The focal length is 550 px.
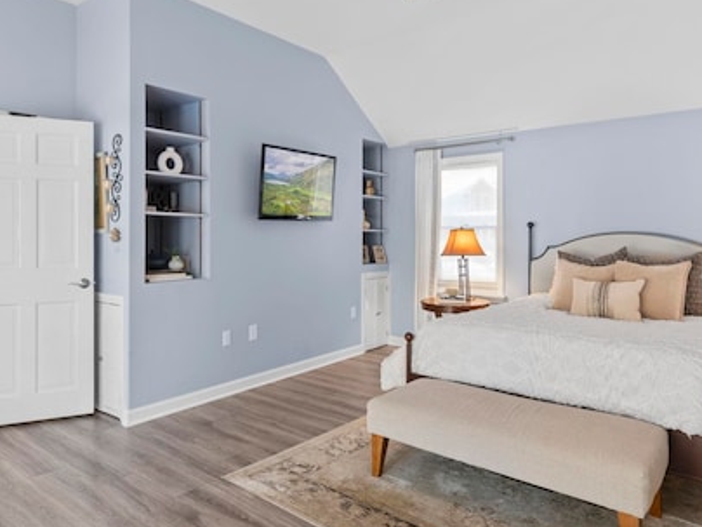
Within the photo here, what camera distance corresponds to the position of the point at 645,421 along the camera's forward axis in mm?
2774

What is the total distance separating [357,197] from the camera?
5.85m

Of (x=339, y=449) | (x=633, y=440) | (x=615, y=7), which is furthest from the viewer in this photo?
(x=615, y=7)

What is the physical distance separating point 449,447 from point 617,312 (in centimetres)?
183

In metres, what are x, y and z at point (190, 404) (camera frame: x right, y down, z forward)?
(-1.23, 1.06, 4.13)

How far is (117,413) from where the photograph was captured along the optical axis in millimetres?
3810

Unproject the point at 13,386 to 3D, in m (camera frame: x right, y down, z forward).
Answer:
(-2.30, 0.84, 3.59)

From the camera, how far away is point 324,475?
3.05 metres

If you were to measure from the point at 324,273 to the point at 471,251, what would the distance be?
147 cm

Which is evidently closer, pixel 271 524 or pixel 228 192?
pixel 271 524

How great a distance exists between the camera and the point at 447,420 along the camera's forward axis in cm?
277

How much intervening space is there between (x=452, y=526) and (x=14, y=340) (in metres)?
2.99

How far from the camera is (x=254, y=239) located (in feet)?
15.2

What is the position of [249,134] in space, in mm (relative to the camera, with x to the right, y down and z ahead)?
(-875, -1102, 4533)

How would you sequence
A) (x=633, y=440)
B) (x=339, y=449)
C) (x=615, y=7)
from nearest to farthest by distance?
(x=633, y=440)
(x=339, y=449)
(x=615, y=7)

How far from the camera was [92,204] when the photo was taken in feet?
12.6

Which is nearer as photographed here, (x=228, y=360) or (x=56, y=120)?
(x=56, y=120)

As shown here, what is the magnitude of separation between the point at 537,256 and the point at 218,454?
358 cm

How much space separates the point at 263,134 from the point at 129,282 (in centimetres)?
177

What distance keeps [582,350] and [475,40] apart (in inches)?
113

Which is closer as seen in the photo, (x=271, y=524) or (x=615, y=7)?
(x=271, y=524)

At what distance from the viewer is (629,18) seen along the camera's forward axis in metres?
4.07

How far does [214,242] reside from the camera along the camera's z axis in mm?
4271
